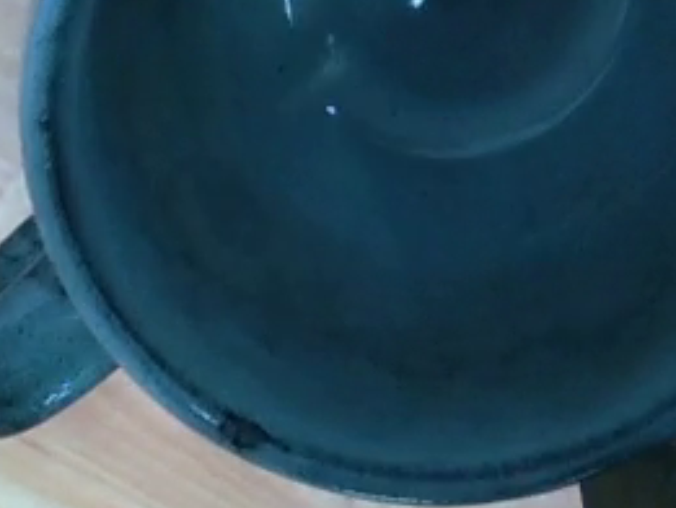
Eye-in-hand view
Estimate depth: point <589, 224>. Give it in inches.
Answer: about 5.6 inches
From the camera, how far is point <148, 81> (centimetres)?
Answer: about 12.9 centimetres
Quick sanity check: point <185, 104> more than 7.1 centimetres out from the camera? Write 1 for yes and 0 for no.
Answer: 1
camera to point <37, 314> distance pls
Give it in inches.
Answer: about 6.0 inches
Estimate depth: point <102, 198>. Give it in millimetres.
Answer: about 117 millimetres
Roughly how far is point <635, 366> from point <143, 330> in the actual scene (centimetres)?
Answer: about 5.4 centimetres
